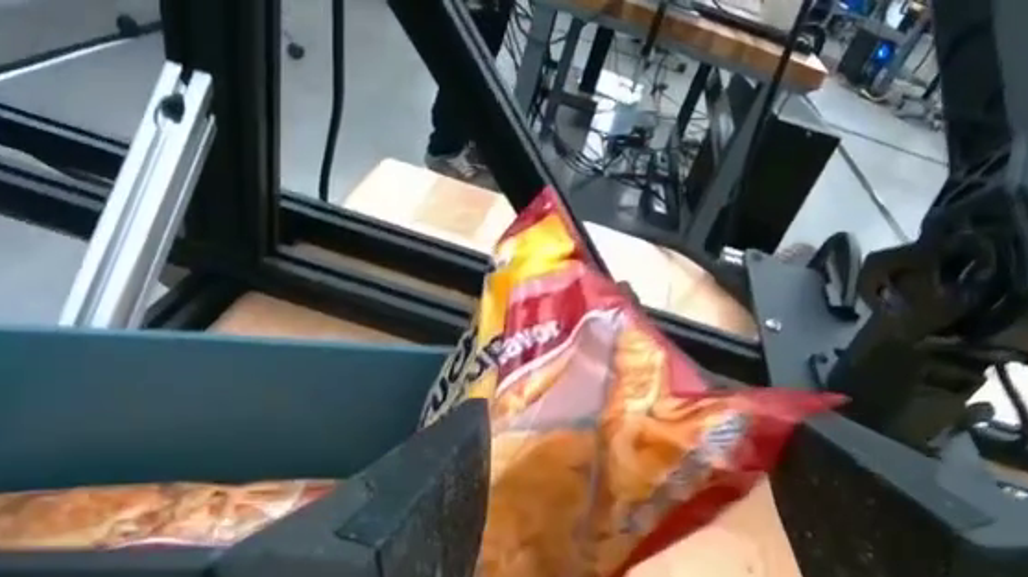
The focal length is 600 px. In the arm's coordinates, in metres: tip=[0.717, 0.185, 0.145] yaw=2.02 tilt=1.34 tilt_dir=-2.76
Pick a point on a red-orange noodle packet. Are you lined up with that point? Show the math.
Red-orange noodle packet: pixel (585, 399)
Going straight down, the gripper lands at: (615, 434)
Gap right in the picture ≈ -0.009 m
Gap up in the picture ≈ -0.002 m
Picture right, in the arm's axes = (cos(yaw), sin(yaw)) = (cos(2.02), sin(2.02)) = (-0.434, 0.901)
Picture up, in the arm's axes = (-sin(yaw), cos(yaw)) = (-0.901, -0.434)
Move = gap right × picture right + gap up × picture up = -0.009 × (-0.434, 0.901) + (-0.002) × (-0.901, -0.434) = (0.006, -0.007) m
Target = tip + move = (0.717, 0.185) + (0.006, -0.007) = (0.723, 0.178) m
Distance to move = √(0.006² + (-0.007)²) = 0.009 m
Lined up (within 0.02 m)? 0.009 < 0.02, so yes
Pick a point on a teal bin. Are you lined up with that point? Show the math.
Teal bin: pixel (187, 376)
Going straight down, the gripper lands at: (615, 434)
Gap right in the picture ≈ -0.110 m
Gap up in the picture ≈ 0.061 m
Picture right, in the arm's axes = (cos(yaw), sin(yaw)) = (cos(2.02), sin(2.02)) = (-0.434, 0.901)
Picture up, in the arm's axes = (-sin(yaw), cos(yaw)) = (-0.901, -0.434)
Move = gap right × picture right + gap up × picture up = -0.110 × (-0.434, 0.901) + 0.061 × (-0.901, -0.434) = (-0.007, -0.126) m
Target = tip + move = (0.717, 0.185) + (-0.007, -0.126) = (0.710, 0.059) m
Distance to move = √((-0.007)² + (-0.126)²) = 0.126 m
Lined up (within 0.02 m)? 0.126 ≥ 0.02, so no
